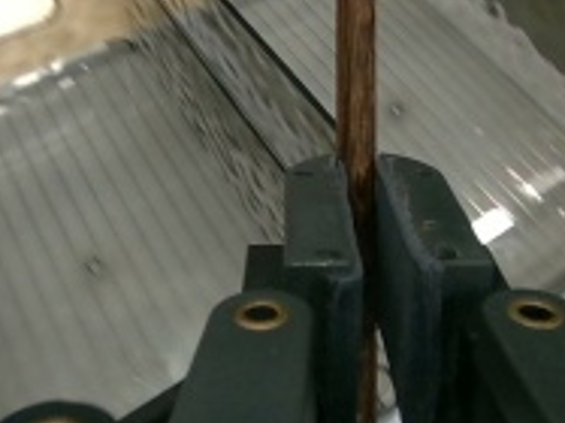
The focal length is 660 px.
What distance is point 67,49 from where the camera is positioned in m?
0.36

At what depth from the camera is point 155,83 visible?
14.21 inches

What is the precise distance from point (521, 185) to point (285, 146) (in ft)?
0.41

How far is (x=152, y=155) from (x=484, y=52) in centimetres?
20.4

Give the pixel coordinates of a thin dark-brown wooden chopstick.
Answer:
[355, 28]

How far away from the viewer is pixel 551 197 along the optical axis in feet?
1.09

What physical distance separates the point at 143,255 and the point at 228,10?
119mm

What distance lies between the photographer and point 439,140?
0.35 m

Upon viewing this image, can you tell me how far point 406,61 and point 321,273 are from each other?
325 mm

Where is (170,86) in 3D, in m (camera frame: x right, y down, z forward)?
(-0.058, -0.066, 0.340)

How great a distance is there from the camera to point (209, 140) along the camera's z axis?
320mm

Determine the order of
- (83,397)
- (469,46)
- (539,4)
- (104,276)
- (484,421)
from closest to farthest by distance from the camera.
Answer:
(484,421) < (83,397) < (104,276) < (539,4) < (469,46)

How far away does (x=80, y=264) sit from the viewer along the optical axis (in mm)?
304

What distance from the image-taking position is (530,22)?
1.116ft

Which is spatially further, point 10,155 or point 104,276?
point 10,155

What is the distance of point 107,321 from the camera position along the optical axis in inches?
11.45

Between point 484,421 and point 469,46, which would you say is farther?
point 469,46

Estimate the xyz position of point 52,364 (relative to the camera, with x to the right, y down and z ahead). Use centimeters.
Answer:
(-9.6, 6.3, 28.1)
